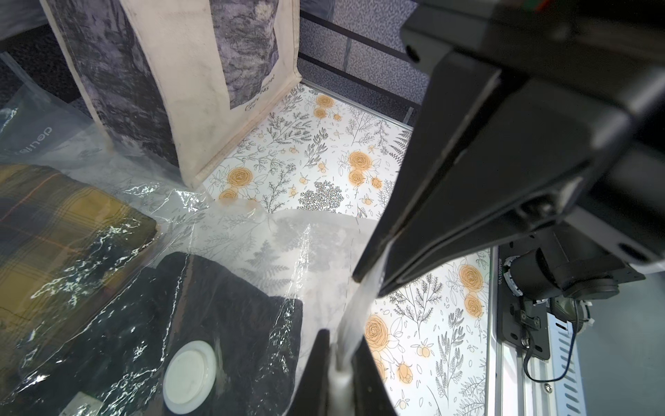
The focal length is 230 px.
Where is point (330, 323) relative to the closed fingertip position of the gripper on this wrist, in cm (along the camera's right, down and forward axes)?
(-0.7, 9.1, 20.6)

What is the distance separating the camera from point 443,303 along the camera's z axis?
1.110 ft

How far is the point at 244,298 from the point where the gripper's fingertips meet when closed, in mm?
231

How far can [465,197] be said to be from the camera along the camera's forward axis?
6.7cm

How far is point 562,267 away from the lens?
280 mm

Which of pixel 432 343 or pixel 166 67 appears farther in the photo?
pixel 432 343

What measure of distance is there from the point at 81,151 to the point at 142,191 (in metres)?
0.128

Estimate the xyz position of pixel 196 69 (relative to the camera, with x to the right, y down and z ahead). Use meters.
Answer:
(-0.172, -0.158, 0.287)

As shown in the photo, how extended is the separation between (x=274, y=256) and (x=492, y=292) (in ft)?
1.101

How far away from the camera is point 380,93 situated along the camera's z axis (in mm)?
573

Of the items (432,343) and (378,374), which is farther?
(432,343)

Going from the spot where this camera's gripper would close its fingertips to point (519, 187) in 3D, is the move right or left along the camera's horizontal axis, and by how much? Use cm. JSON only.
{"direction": "right", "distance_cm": 4.5}

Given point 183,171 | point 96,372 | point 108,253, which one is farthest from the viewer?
point 183,171

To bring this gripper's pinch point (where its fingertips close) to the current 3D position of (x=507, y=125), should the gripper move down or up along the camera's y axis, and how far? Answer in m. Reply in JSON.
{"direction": "up", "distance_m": 0.070}

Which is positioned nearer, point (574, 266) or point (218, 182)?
point (574, 266)

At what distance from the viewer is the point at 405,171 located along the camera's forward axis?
82mm

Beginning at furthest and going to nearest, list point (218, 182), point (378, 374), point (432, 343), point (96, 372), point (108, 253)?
point (218, 182) → point (432, 343) → point (108, 253) → point (96, 372) → point (378, 374)

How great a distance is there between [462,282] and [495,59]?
36.3 centimetres

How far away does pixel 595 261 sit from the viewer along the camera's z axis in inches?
10.11

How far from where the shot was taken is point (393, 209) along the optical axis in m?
0.085

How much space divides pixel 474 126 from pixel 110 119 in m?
0.449

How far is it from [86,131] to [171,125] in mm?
231

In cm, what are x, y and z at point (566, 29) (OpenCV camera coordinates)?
(5.6, -4.0, 5.6)

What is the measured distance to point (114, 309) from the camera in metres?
0.251

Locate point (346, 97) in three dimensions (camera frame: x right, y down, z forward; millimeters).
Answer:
(29, -269, 615)

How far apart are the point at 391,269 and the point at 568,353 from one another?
1.390ft

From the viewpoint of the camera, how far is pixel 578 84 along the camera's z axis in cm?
5.1
